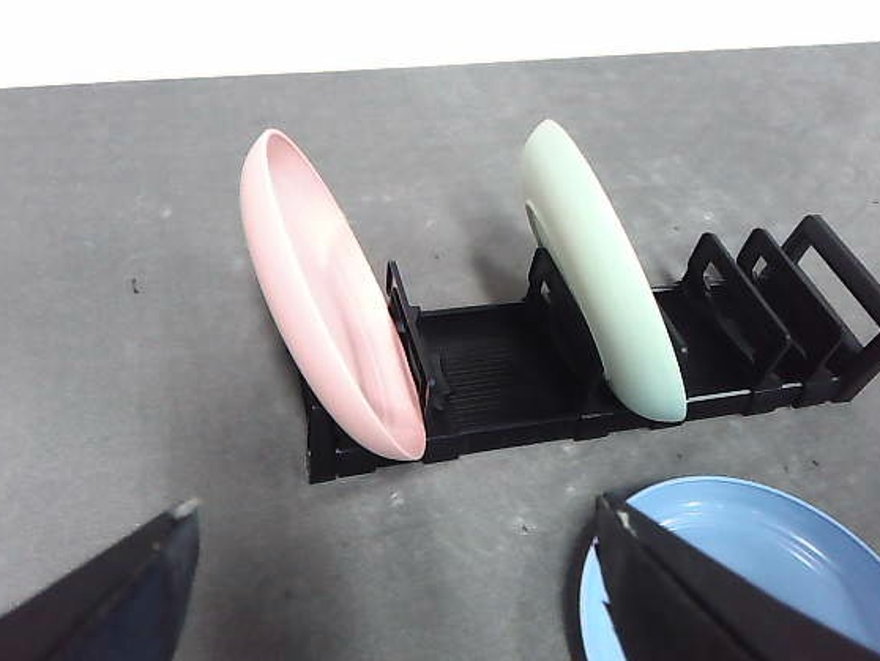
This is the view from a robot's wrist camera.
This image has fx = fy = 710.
(1) Work out how the tool tip must move in its own frame to touch the blue plate at column 762, row 532. Measure in millimeters.
Solution: 220 millimeters to the right, 187 millimeters down and 266 millimeters forward
(2) How far away is the pink plate at column 314, row 303 from the hand's fingertips? Measure in millimeters.
Solution: about 192 millimeters
(3) From the tips of the fingers, how far forward along the approach axis is the rack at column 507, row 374? Measure in millimeters.
Solution: about 357 millimeters
(4) sideways offset the rack vs gripper
Measure in millimeters.
Solution: 75 millimeters to the right
